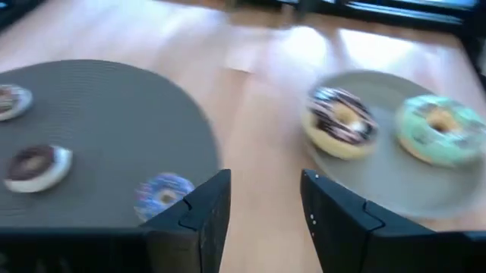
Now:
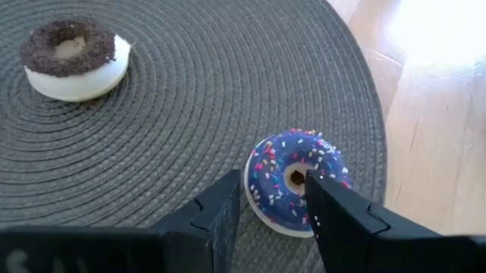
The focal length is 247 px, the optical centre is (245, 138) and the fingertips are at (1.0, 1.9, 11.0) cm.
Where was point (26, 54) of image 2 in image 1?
[8, 172]
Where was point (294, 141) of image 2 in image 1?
[159, 181]
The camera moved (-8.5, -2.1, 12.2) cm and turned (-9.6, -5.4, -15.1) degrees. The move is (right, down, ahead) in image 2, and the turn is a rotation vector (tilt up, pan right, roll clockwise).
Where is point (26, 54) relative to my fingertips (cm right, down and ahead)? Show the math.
Match in image 1: (8, 172)
Lens distortion: small, but there's too little parallax to triangulate reliably
Depth by eye ≈ 13.0 cm
Right of the camera ≈ -11.7 cm
Down from the camera ≈ -4.5 cm
Offset = (right, down, depth) - fingertips = (-11.7, -4.5, 13.0) - (1.0, 1.9, 11.0) = (-12.7, -6.4, 2.0) cm
Between the fingers? no
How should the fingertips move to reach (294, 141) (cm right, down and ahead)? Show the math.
Match in image 1: (159, 181)
Lens distortion: small
With the camera's turn undone = (159, 181) rotated by (9.6, 5.4, 15.1) degrees = (182, 119)
Parallax in x = 182 - 294 = -112 px
Pixels from centre = 182 - 245 = -63 px
Depth = (focal length × move right - pixels from centre × move ahead) / parallax = (247 × (-8.5) - (-63) × 12.2) / (-112) = (-2099.5 - (-768.6)) / (-112) = -1330.9 / (-112) = 11.9 cm
Right of the camera = (x - centre x) × depth / focal length = (294 - 245) × 11.9 / 247 = 2.4 cm
Down from the camera = (y - centre y) × depth / focal length = (141 - 138) × 11.9 / 247 = 0.1 cm
Offset = (right, down, depth) - fingertips = (2.4, 0.1, 11.9) - (1.0, 1.9, 11.0) = (1.4, -1.8, 0.9) cm
Between the fingers? maybe
